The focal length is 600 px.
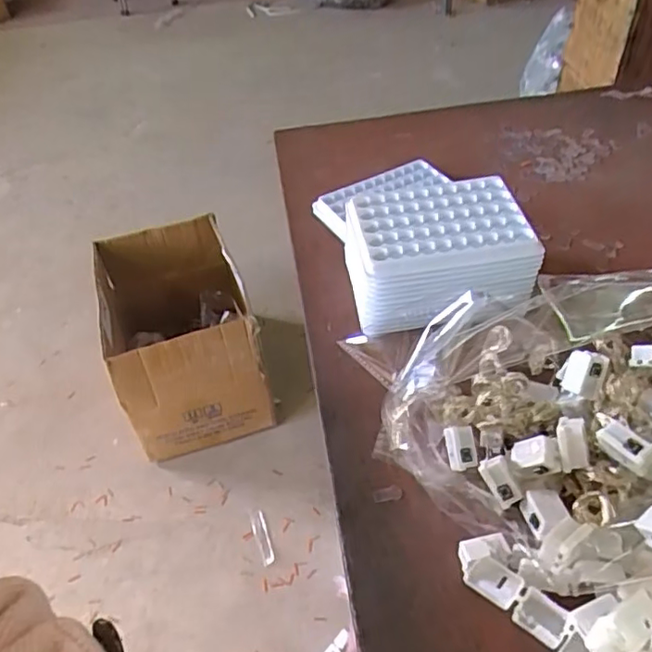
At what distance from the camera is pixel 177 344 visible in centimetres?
106.1

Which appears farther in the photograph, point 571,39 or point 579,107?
point 571,39

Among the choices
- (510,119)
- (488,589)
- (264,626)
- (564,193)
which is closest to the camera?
(488,589)

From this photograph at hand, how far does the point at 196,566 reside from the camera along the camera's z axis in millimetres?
1091

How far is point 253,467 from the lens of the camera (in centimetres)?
124.7

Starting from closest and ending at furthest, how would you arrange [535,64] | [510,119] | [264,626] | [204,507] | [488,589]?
[488,589]
[510,119]
[264,626]
[204,507]
[535,64]

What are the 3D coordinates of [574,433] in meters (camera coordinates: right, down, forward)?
(0.138, 0.060, 0.335)

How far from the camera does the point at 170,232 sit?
1.304m

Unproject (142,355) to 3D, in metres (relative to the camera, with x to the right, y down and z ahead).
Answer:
(-0.321, 0.051, 1.056)

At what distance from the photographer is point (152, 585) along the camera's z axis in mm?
1065

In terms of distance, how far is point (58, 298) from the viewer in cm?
164.0

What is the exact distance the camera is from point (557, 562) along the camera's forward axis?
0.977 ft

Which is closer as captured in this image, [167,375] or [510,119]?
[510,119]

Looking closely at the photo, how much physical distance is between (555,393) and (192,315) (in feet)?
3.592

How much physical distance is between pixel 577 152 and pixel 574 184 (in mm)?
58

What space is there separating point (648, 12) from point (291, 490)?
1.155m

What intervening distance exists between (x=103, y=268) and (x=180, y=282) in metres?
0.165

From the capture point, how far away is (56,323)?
157.2 cm

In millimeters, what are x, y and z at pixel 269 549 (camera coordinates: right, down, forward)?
(-104, 407, 1099)

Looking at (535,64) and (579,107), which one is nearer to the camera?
(579,107)

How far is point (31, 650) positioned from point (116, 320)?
1119 millimetres

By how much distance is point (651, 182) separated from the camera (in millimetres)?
589

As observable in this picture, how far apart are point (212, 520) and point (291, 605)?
218mm
